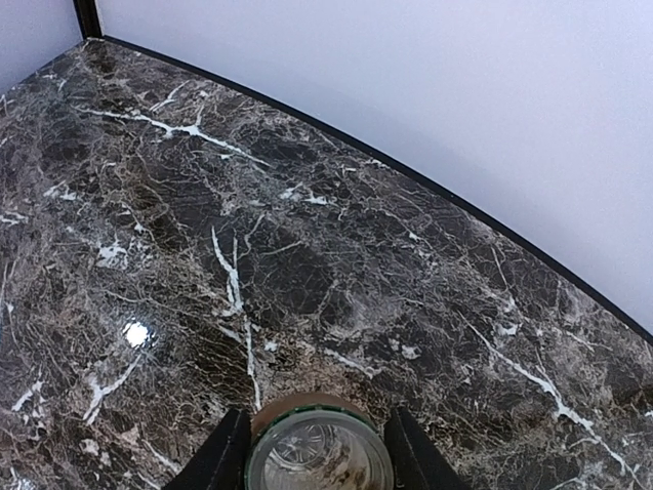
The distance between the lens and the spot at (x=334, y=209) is 32.4 cm.
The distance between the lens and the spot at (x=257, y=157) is 34.1 cm.
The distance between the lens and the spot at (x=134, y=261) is 26.4 cm.
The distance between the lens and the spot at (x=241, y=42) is 37.0 cm.
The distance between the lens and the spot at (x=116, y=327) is 23.4 cm.
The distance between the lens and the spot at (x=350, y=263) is 29.7 cm.
